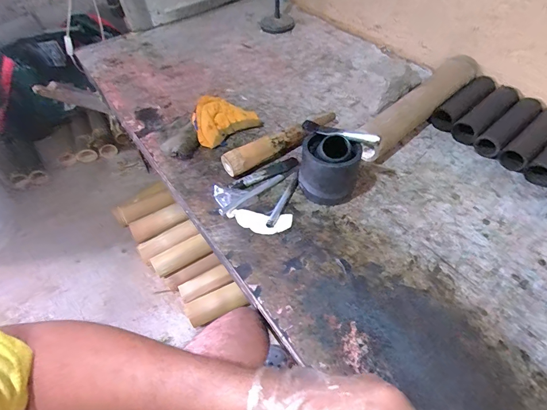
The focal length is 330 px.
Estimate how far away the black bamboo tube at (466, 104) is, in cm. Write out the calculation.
Edge pixels: (435, 127), (489, 77)
True size: about 17.2 cm
Size in the image = sqrt((489 - 435)^2 + (127 - 77)^2) = 74 px
Distance from the camera = focal length * true size / size in the image = 330 * 17.2 / 74 = 76.7 cm
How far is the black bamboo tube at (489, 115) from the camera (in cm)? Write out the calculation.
Edge pixels: (456, 140), (512, 87)
True size: about 17.1 cm
Size in the image = sqrt((512 - 456)^2 + (140 - 87)^2) = 77 px
Distance from the camera = focal length * true size / size in the image = 330 * 17.1 / 77 = 73.3 cm
